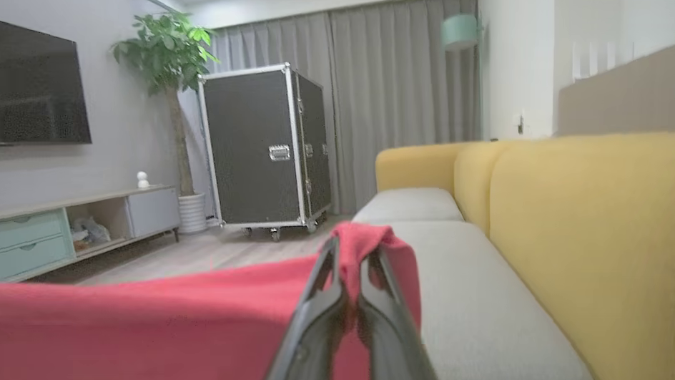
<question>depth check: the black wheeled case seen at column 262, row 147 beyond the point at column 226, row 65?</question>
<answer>No.</answer>
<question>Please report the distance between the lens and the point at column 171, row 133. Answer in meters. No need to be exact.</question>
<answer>The camera is 3.50 m from the point at column 171, row 133.</answer>
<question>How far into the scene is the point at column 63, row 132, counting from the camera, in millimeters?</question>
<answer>Depth: 2371 mm.</answer>
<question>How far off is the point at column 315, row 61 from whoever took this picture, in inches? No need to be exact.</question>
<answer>143 in from the camera.</answer>
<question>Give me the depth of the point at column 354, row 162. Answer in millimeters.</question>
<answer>3640 mm.</answer>
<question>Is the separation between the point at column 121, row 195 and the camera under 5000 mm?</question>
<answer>Yes.</answer>
